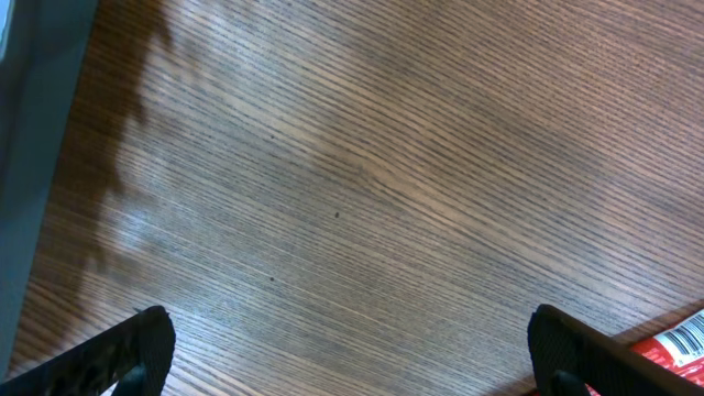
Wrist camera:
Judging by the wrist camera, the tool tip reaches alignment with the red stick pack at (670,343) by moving down.
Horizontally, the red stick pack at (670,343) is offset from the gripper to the right.
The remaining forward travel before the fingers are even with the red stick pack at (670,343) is 4 centimetres.
